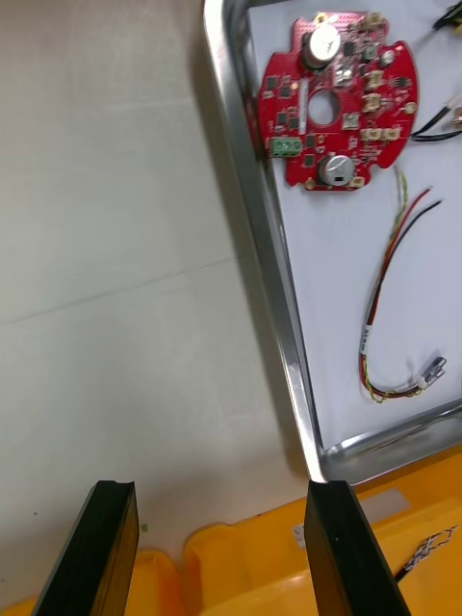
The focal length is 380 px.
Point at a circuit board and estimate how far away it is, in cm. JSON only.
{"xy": [374, 94], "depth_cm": 21.0}
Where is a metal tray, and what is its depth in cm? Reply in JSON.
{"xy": [226, 29], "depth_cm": 18.8}
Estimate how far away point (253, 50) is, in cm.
20.2
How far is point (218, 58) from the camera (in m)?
0.188
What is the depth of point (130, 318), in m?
0.236
